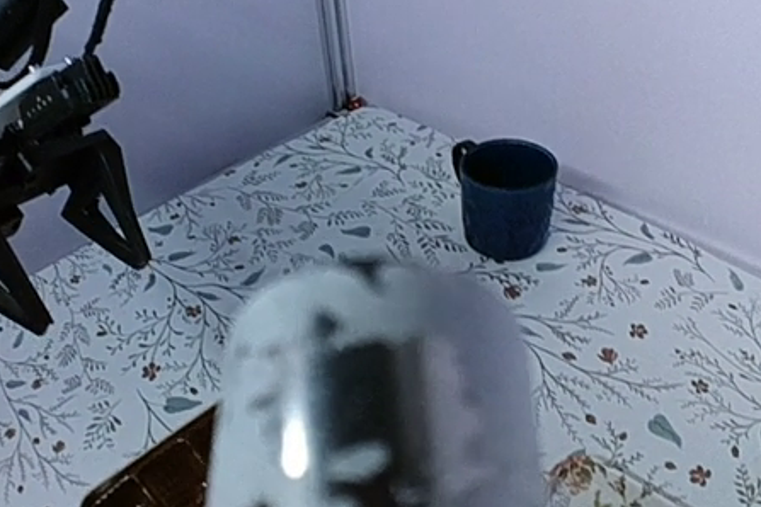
(1) Tell me if the blue mug near <509, 167> would slide into a 7.5 in opening without touching the sides. Return a boolean.
Solution: True
(2) How far does the blue mug near <509, 167> lie from the point of view of this shot in inches? Answer in a sentence.
Solution: Its depth is about 22 in.
(3) how long the blue mug near <509, 167> is in inches? Tell me briefly.
Solution: Roughly 4 in at its longest.
(4) Can you tell how far the floral tray near <586, 501> is from the camera in inches? Tell me briefly.
Solution: About 3 in.
(5) Could you tell me how far apart the floral tray near <586, 501> and the blue mug near <509, 167> really are in inches? Answer in a sentence.
Solution: They're about 19 in apart.
